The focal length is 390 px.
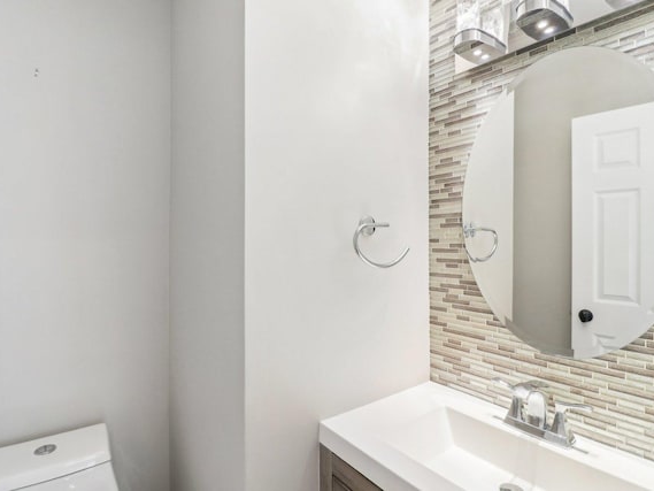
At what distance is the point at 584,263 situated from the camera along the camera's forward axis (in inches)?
37.6

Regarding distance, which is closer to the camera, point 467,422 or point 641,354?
point 641,354

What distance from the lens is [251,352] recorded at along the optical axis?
0.95m

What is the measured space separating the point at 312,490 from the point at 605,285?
0.91m

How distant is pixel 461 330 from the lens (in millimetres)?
1233

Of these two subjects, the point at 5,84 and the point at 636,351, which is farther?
the point at 5,84

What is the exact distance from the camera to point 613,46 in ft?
3.00

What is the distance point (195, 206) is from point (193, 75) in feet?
1.50

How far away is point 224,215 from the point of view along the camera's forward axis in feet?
3.50

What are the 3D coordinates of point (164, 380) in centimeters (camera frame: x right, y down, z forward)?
(-67, 56, 160)

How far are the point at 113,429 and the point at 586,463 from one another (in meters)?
1.55

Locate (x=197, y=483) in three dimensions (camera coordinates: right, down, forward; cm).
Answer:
(-44, 80, 130)

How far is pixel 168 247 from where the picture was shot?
1607mm

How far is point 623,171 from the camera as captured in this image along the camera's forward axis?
892 millimetres

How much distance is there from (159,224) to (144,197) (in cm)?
12

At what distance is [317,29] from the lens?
41.4 inches

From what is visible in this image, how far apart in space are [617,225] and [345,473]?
87 centimetres

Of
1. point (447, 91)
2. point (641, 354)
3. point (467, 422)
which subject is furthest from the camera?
point (447, 91)

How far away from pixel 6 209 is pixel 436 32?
5.14 feet

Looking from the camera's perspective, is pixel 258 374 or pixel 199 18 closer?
pixel 258 374

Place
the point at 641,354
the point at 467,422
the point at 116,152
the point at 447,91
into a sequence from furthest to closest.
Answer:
the point at 116,152, the point at 447,91, the point at 467,422, the point at 641,354

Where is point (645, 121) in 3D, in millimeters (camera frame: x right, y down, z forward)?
(706, -275, 863)

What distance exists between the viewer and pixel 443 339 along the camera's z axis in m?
1.29
